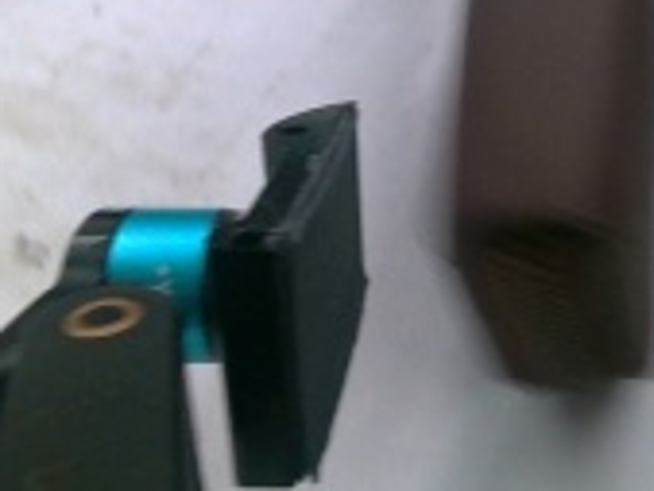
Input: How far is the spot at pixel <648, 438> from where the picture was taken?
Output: approximately 163 mm
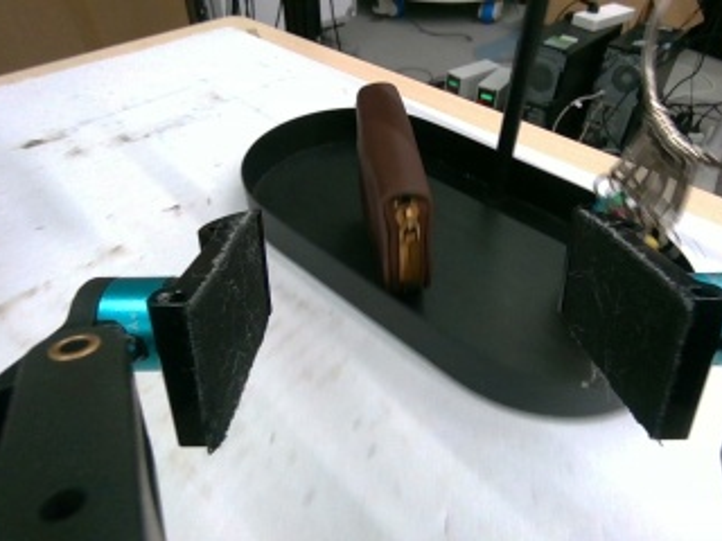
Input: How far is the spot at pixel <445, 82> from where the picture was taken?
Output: approximately 1770 mm
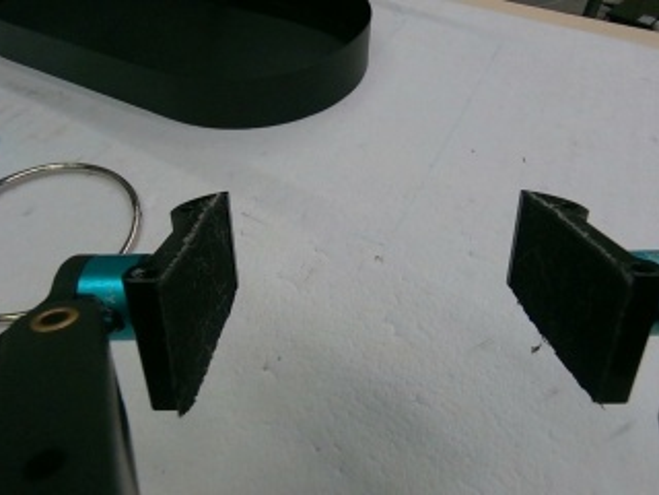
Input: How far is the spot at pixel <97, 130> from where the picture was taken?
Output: approximately 243 mm
